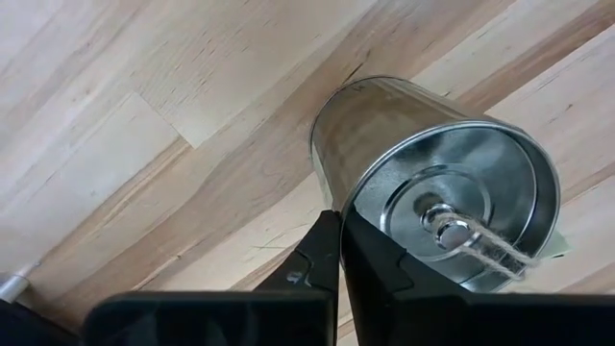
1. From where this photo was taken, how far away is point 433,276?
6.3 cm.
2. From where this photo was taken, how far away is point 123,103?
14.8 cm.
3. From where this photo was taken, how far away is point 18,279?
19.5 cm.
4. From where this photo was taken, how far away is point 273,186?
17.4 cm.
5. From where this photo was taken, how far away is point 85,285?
20.3 cm.
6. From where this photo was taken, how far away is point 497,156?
10.3 cm.
